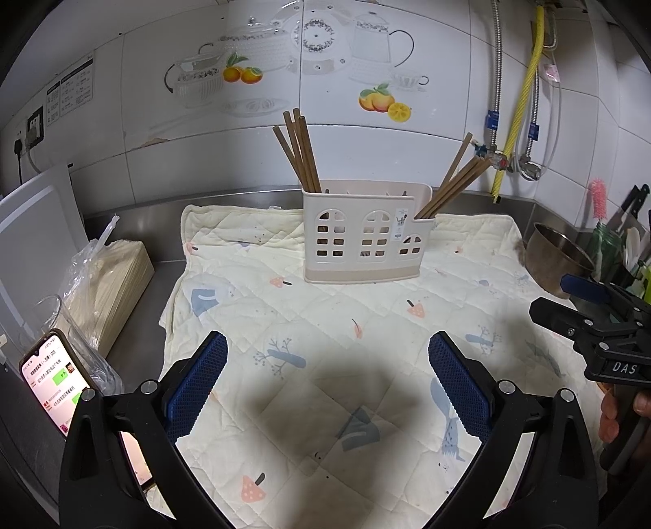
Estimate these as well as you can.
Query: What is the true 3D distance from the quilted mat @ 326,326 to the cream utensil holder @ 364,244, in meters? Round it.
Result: They're about 0.12 m apart.
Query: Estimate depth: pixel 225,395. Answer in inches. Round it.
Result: Around 9 in.
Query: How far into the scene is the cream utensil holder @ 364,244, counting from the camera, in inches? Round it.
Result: Estimated at 14 in.
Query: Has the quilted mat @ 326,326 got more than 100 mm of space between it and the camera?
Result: yes
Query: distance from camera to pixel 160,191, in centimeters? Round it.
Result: Roughly 38 cm.
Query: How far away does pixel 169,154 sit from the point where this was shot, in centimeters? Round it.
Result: About 34 cm.
